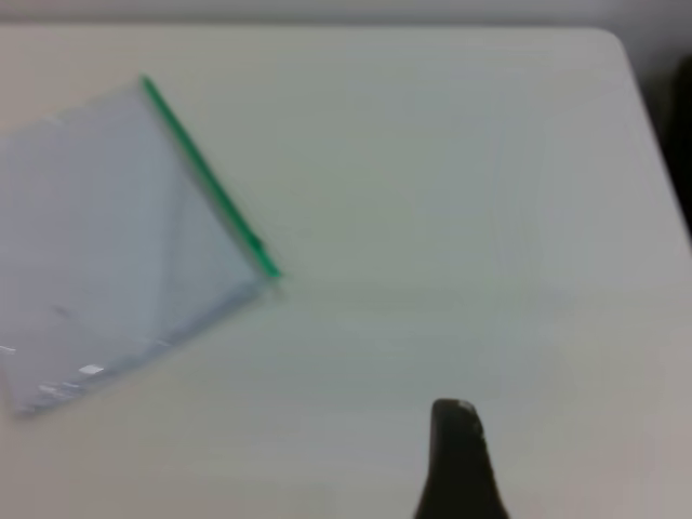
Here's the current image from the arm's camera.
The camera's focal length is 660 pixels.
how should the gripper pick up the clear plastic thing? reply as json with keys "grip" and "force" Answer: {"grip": "pinch it along the stiffer edge strip", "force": "gentle"}
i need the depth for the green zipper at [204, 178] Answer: 62.9 centimetres.
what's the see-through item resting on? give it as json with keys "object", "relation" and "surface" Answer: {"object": "clear plastic bag", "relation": "on", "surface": "white table"}
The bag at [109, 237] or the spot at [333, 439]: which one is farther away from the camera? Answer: The bag at [109, 237].
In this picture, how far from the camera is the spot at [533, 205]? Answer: 60.1 centimetres.
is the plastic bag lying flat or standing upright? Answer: lying flat
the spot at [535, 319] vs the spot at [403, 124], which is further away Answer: The spot at [403, 124].
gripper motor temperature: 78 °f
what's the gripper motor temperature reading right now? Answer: 78 °f
